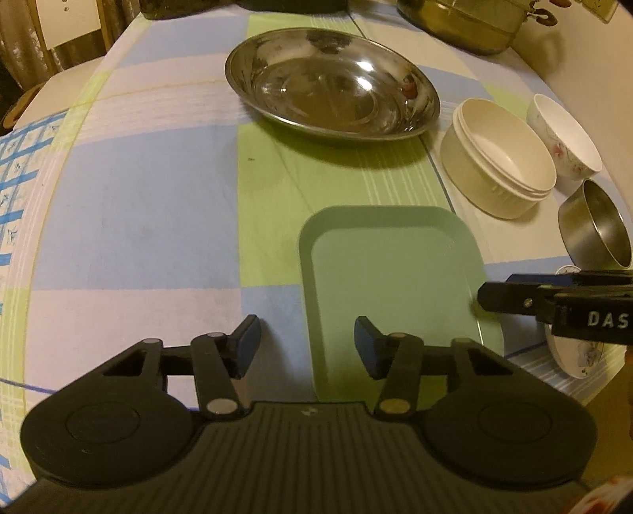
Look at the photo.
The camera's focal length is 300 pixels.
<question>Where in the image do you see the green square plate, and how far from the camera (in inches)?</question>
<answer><390, 276>, 7.7 in</answer>
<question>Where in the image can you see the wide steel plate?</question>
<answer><332, 82></answer>
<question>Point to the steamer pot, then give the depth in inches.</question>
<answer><467, 23>, 13.2 in</answer>
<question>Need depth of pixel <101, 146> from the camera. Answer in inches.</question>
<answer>Seen from the camera, pixel <101, 146> lies at a depth of 8.5 in.</answer>
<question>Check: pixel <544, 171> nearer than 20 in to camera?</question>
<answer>Yes</answer>
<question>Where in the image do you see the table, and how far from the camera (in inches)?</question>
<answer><138, 221>, 7.5 in</answer>
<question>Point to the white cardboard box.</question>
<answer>This photo doesn't show any white cardboard box.</answer>
